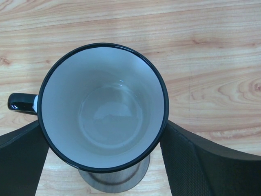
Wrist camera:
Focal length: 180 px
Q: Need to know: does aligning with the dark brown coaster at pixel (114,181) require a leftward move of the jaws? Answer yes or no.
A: No
